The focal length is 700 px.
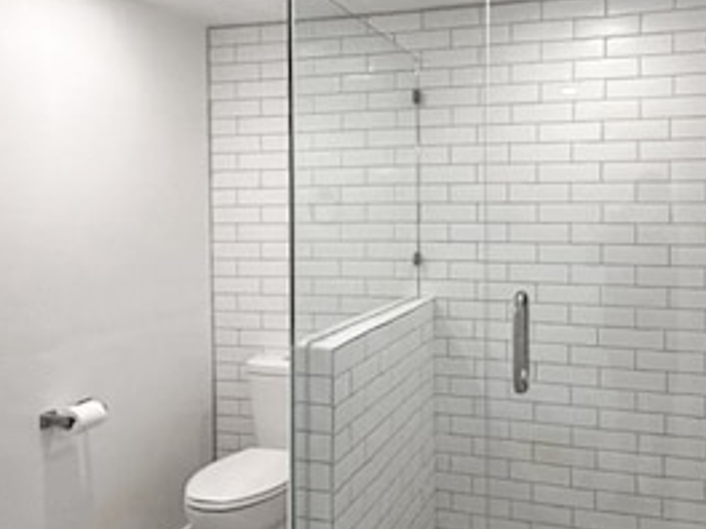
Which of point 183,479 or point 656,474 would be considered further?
point 183,479

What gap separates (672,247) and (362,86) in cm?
134

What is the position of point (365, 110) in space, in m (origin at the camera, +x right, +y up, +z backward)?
(0.06, 0.60, -2.65)

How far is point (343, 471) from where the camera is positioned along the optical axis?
219 cm

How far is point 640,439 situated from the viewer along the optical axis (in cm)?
267

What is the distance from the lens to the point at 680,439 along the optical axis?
2607mm

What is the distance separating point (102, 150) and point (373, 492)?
5.26 ft

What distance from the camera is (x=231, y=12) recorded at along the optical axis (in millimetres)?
3020

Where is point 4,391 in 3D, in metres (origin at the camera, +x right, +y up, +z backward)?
(-1.09, -0.39, -2.37)

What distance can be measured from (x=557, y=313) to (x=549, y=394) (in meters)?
0.32

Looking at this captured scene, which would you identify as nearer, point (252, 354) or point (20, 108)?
point (20, 108)

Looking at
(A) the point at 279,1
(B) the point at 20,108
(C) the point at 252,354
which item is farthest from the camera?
(C) the point at 252,354

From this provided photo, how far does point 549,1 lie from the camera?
2659 mm

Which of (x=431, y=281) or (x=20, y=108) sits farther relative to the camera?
(x=431, y=281)

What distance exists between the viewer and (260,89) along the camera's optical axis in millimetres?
3223

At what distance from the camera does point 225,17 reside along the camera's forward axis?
3.11 m

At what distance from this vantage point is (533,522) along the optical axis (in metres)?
2.85

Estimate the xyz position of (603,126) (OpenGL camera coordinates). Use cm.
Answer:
(98, 54, -261)

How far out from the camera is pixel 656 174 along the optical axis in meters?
2.56

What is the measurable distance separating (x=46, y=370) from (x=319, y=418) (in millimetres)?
1041

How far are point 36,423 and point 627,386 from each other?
7.01 feet

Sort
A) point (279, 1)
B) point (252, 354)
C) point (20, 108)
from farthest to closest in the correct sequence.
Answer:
point (252, 354), point (279, 1), point (20, 108)

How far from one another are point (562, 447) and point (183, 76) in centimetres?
226
